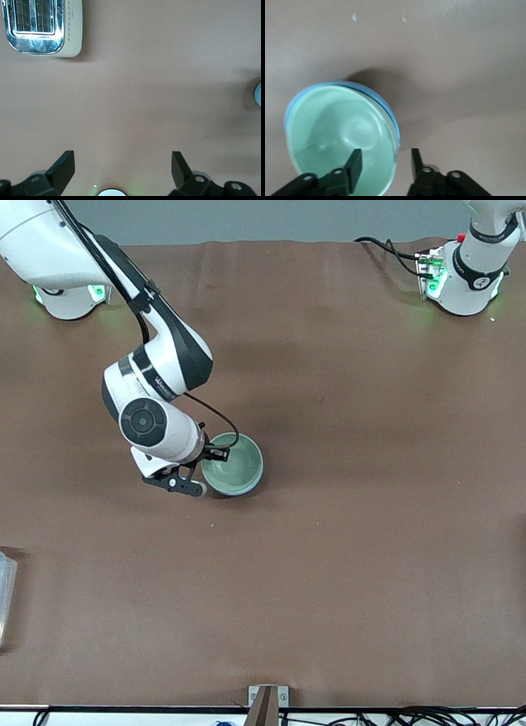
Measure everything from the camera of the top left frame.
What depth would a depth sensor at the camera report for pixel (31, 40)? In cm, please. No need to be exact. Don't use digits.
Forty-four centimetres.
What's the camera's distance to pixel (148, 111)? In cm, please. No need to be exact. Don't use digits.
Sixty-four centimetres.
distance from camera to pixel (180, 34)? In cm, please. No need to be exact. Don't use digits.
Fifty-nine centimetres.
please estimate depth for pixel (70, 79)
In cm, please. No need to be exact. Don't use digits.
Sixty-two centimetres.
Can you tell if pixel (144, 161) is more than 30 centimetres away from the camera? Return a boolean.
True
